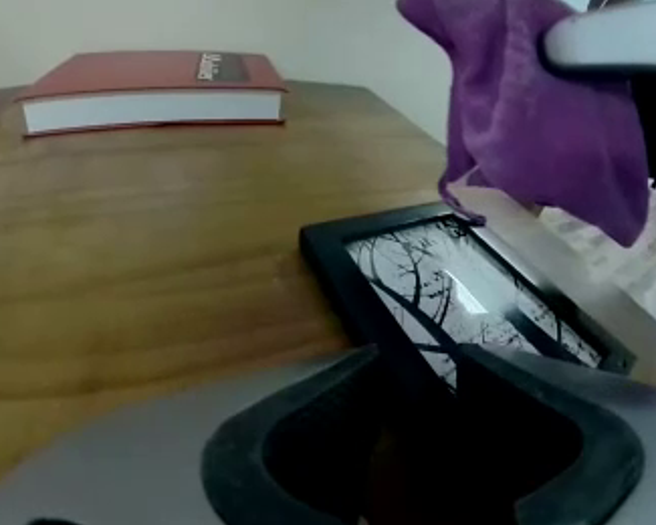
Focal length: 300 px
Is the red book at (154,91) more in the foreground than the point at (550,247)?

Nope.

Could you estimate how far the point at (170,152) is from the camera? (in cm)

About 22.7cm.

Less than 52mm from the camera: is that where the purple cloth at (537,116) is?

Nope.

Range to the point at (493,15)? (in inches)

About 3.9in.

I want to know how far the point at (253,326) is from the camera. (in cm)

About 13.5cm.

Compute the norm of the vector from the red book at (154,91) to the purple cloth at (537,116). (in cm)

About 29.2cm.

